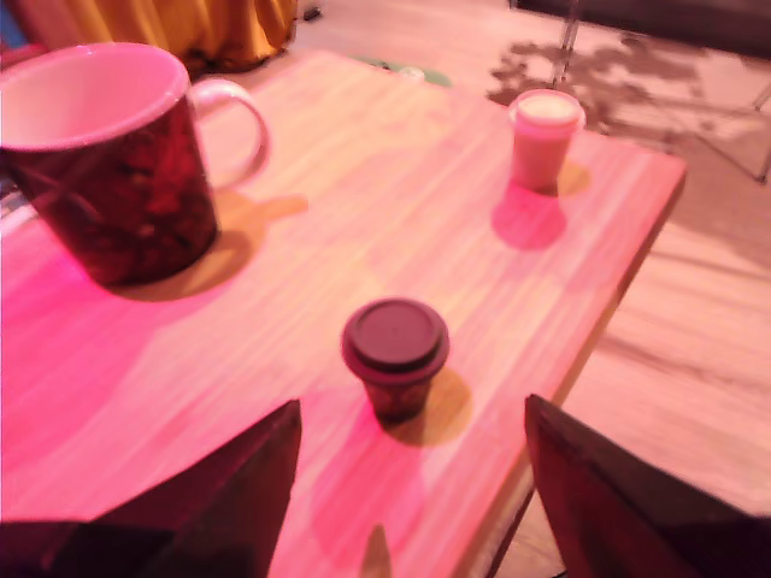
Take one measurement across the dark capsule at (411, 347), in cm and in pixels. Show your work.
Physical size: about 3.3 cm
Edges: (360, 379), (445, 327)
Size in pixels = sqrt((445 - 360)^2 + (379 - 327)^2) = 100 px
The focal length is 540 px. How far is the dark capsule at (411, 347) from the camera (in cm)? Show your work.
Depth = focal length * physical size / size in pixels = 540 * 3.3 / 100 = 17.8 cm
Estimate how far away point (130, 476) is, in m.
0.19
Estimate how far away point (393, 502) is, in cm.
18.2
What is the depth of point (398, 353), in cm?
17.1
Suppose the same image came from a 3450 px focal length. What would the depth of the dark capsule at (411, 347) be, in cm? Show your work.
Depth = focal length * physical size / size in pixels = 3450 * 3.3 / 100 = 113.8 cm
